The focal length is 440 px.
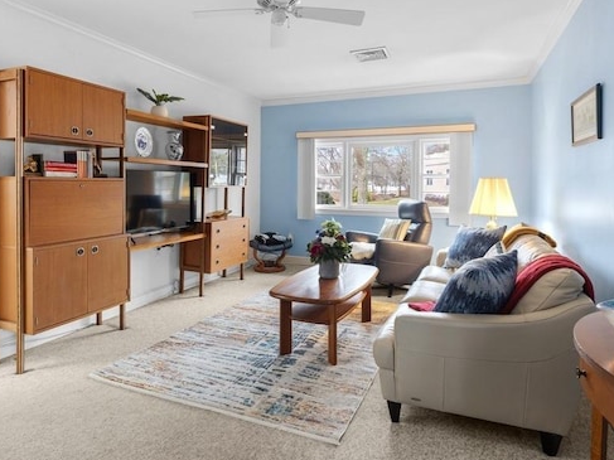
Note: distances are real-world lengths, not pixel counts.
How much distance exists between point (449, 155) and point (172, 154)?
3434mm

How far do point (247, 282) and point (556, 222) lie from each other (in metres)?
3.35

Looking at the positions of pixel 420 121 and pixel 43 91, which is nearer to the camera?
pixel 43 91

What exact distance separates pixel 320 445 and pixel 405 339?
2.07 feet

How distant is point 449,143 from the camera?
5600 mm

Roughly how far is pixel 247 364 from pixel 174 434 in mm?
814

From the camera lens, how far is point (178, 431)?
216cm

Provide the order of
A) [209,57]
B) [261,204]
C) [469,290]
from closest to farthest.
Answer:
[469,290] < [209,57] < [261,204]

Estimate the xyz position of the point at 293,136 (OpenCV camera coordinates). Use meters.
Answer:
(-0.20, -1.38, 6.41)

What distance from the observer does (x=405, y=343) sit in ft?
6.93

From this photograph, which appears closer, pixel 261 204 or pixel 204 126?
pixel 204 126

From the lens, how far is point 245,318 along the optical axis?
390 cm

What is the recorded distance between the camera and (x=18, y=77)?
106 inches

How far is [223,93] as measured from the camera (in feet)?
18.4

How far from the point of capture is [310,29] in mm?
3579

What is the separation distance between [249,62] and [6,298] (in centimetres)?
307

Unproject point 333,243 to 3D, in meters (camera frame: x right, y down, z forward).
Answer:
(0.21, 0.11, 3.39)

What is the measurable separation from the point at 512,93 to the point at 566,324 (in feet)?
13.7

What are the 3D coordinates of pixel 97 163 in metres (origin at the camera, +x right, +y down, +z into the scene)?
(-1.67, -0.53, 3.46)

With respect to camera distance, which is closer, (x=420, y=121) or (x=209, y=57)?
(x=209, y=57)

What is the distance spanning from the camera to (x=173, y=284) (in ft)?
15.8

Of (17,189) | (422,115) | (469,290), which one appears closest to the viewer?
(469,290)

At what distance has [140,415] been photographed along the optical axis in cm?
231
